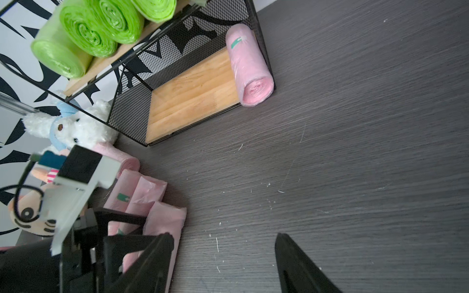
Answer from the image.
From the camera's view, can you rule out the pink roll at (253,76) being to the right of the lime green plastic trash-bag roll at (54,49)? no
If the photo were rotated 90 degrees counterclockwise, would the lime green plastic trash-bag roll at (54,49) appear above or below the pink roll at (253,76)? below
